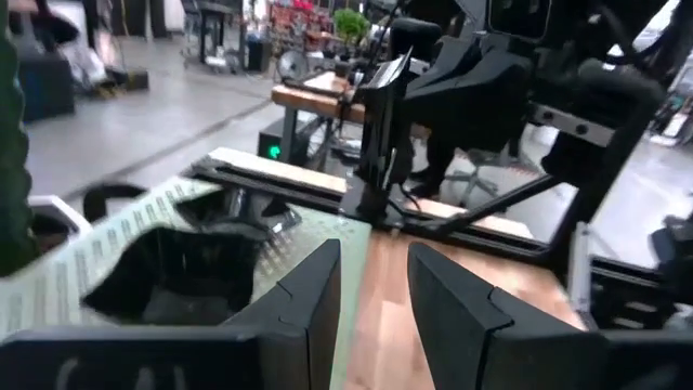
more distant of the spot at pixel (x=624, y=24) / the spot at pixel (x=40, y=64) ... the spot at pixel (x=40, y=64)
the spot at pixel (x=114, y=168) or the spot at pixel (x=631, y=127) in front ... the spot at pixel (x=631, y=127)
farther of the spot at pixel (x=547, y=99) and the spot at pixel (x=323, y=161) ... the spot at pixel (x=323, y=161)
